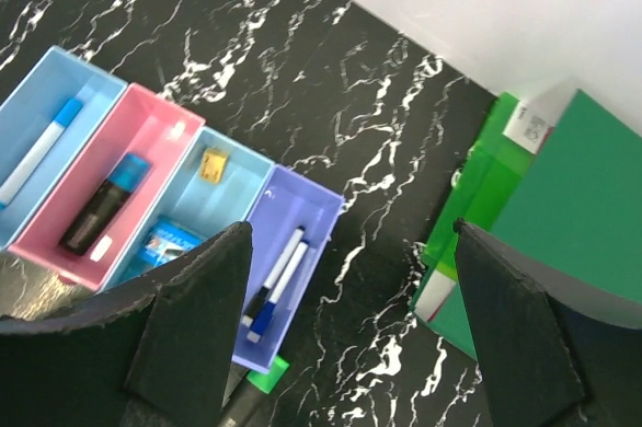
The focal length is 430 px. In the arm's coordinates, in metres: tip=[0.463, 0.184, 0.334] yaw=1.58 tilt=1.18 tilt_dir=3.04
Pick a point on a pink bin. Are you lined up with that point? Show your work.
Pink bin: at (149, 127)
Going straight down, the gripper lands at: (277, 280)
Error right in the picture ≈ -0.139 m
Error up in the picture ≈ 0.153 m
Picture right, in the arm's axes = (cos(yaw), sin(yaw)) = (cos(1.58), sin(1.58)) = (-0.009, 1.000)
Picture up, in the arm's axes = (-sin(yaw), cos(yaw)) = (-1.000, -0.009)
Move = error right × picture right + error up × picture up = -0.139 × (-0.009, 1.000) + 0.153 × (-1.000, -0.009) = (-0.152, -0.140) m
Goal = tip + move = (0.463, 0.184) + (-0.152, -0.140) = (0.311, 0.044) m
Distance to move = √((-0.152)² + (-0.140)²) = 0.207 m
Lined up (within 0.02 m)? 0.207 ≥ 0.02, so no
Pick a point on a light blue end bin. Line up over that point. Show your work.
Light blue end bin: at (59, 78)
Going straight down, the gripper lands at: (277, 280)
Error right in the picture ≈ -0.214 m
Error up in the picture ≈ 0.181 m
Picture right, in the arm's axes = (cos(yaw), sin(yaw)) = (cos(1.58), sin(1.58)) = (-0.009, 1.000)
Picture up, in the arm's axes = (-sin(yaw), cos(yaw)) = (-1.000, -0.009)
Move = error right × picture right + error up × picture up = -0.214 × (-0.009, 1.000) + 0.181 × (-1.000, -0.009) = (-0.179, -0.216) m
Goal = tip + move = (0.463, 0.184) + (-0.179, -0.216) = (0.284, -0.032) m
Distance to move = √((-0.179)² + (-0.216)²) = 0.281 m
Already lined up (within 0.02 m)? 0.281 ≥ 0.02, so no
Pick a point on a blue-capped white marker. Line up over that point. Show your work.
Blue-capped white marker: at (67, 114)
Going straight down, the gripper lands at: (277, 280)
Error right in the picture ≈ -0.215 m
Error up in the picture ≈ 0.158 m
Picture right, in the arm's axes = (cos(yaw), sin(yaw)) = (cos(1.58), sin(1.58)) = (-0.009, 1.000)
Picture up, in the arm's axes = (-sin(yaw), cos(yaw)) = (-1.000, -0.009)
Move = error right × picture right + error up × picture up = -0.215 × (-0.009, 1.000) + 0.158 × (-1.000, -0.009) = (-0.156, -0.216) m
Goal = tip + move = (0.463, 0.184) + (-0.156, -0.216) = (0.307, -0.032) m
Distance to move = √((-0.156)² + (-0.216)²) = 0.266 m
Already lined up (within 0.02 m)? 0.266 ≥ 0.02, so no
